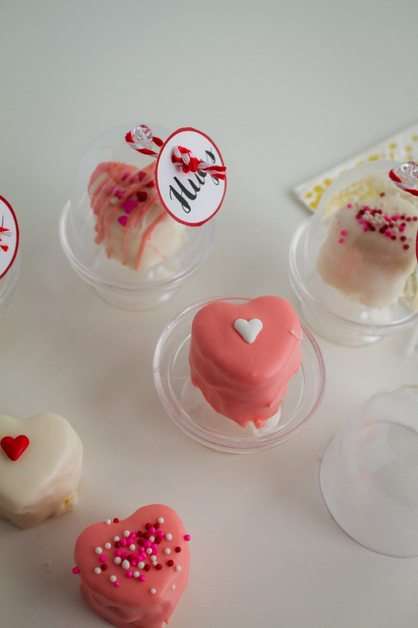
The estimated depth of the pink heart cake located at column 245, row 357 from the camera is 39.5 cm.
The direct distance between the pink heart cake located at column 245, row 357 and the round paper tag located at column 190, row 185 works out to 9.4 cm.
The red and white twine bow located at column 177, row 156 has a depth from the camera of 42.3 cm.
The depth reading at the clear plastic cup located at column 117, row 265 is 46.9 cm.
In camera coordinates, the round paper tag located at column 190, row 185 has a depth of 42.9 cm.
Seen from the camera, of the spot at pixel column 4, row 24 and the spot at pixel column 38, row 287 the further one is the spot at pixel column 4, row 24.
